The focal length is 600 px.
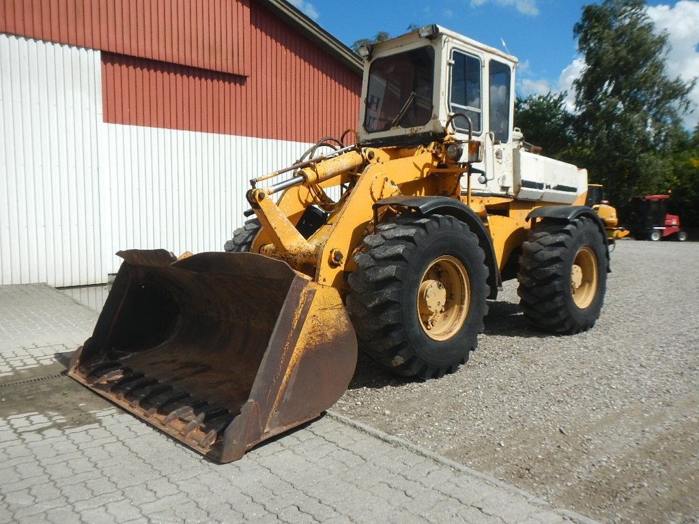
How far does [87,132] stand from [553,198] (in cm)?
723

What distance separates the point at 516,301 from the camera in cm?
895

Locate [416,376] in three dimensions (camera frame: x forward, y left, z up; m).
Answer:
(4.96, -0.55, -0.95)

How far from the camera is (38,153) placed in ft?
30.6

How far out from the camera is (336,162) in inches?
212

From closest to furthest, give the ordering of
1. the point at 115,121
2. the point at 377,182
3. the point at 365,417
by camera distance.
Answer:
1. the point at 365,417
2. the point at 377,182
3. the point at 115,121

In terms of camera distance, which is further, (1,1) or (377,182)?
(1,1)

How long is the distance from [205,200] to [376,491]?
889cm

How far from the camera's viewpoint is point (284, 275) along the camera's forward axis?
3891mm

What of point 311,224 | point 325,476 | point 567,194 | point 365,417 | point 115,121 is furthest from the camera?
point 115,121

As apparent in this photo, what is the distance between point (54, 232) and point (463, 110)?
22.5 feet

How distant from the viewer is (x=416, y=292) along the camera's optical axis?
4680mm

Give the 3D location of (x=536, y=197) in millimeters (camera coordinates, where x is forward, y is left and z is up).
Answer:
(7113, -2213, 762)

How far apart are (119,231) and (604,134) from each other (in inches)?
1025

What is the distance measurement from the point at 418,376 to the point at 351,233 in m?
1.28

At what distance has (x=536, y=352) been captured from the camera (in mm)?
5996

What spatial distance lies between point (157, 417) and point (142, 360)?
111 cm

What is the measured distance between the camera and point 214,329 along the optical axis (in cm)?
511

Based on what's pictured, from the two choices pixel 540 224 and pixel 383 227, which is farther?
pixel 540 224

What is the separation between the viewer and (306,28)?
39.3 ft

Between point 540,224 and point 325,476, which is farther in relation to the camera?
point 540,224

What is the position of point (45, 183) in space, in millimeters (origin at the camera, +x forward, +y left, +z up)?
(9375, 4734, 1217)

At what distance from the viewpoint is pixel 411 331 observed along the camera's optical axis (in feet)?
15.1
